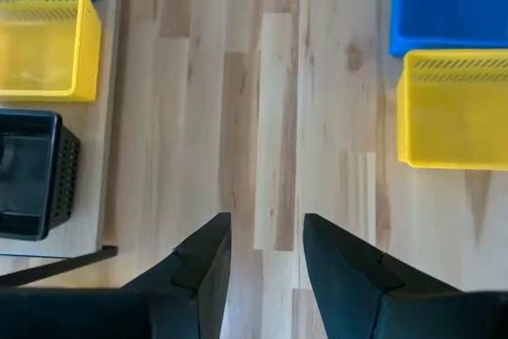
Find: distance between gripper tips and the yellow basket located at x=18, y=46. Give it in inches. Answer in JSON. -> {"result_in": 15.9}
Find: distance between gripper tips and the blue basket located at x=434, y=24. Give it in inches. Answer in JSON. -> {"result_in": 14.6}
Find: distance between gripper tips and the skewed black basket located at x=8, y=149. Give it in inches. Answer in JSON. -> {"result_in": 14.7}
